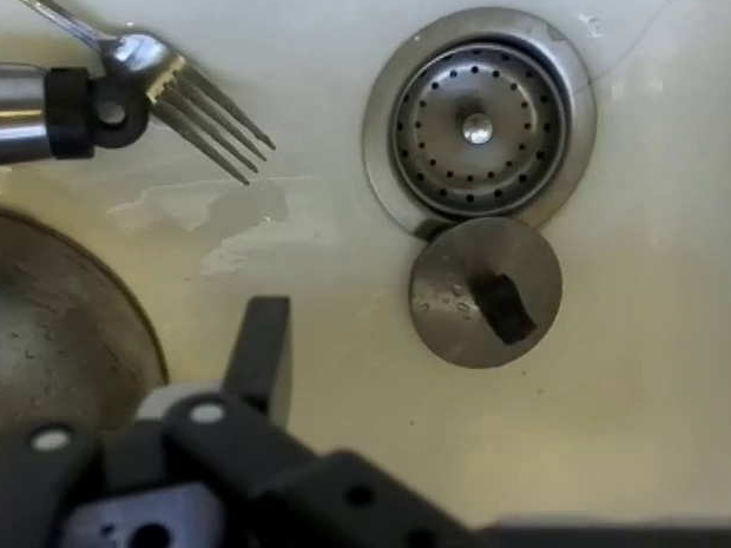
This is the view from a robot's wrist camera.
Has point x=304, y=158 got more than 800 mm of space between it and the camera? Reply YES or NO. NO
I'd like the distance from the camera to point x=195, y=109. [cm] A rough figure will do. 36 cm
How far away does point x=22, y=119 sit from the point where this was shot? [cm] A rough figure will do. 31 cm
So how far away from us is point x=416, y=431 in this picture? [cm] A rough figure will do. 44 cm
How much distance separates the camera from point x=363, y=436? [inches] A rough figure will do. 17 in
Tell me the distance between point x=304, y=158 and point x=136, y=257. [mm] 86 mm
